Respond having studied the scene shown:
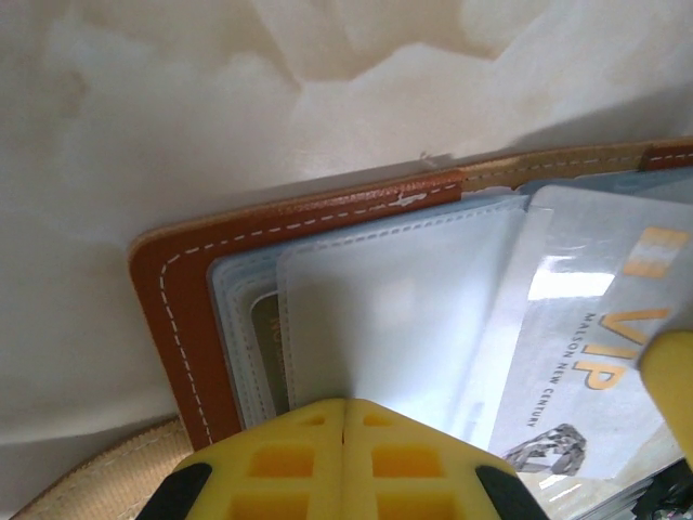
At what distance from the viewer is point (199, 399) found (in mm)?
77

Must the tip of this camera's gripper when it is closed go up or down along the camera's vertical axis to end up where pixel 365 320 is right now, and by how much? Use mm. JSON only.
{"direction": "up", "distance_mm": 24}

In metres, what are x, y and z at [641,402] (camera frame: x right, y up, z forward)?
(0.081, -0.037, 0.113)

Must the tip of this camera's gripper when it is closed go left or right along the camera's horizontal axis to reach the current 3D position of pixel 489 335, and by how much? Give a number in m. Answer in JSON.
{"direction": "right", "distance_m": 0.033}

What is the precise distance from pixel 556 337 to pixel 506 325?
1.3cm

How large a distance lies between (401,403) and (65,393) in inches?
2.64

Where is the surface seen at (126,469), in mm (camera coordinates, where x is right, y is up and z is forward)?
(-41, -39, 80)

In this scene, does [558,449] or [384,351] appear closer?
[384,351]

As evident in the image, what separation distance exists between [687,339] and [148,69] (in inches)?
4.42

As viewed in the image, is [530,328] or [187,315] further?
[530,328]

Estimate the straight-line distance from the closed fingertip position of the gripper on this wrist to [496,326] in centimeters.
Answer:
4.0

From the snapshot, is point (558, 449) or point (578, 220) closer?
point (578, 220)

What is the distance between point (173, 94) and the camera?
5.5 cm

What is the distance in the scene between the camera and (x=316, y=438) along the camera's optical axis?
0.072m

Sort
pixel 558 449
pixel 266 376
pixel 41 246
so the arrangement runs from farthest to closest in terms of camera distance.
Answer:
pixel 558 449, pixel 266 376, pixel 41 246

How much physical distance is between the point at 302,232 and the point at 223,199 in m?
0.013

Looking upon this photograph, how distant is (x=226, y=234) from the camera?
6.4cm

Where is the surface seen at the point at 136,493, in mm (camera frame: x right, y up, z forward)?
(-40, -45, 83)

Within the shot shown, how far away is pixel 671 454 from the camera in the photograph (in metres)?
0.278

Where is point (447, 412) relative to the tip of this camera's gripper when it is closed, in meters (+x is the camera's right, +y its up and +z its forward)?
(0.027, -0.003, 0.013)

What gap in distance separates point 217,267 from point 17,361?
34 millimetres

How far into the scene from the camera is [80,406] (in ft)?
0.243

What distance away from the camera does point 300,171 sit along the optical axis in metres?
0.067

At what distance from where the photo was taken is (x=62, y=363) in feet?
0.224

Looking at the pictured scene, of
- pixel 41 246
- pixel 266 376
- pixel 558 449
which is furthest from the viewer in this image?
pixel 558 449

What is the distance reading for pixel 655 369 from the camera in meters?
0.095
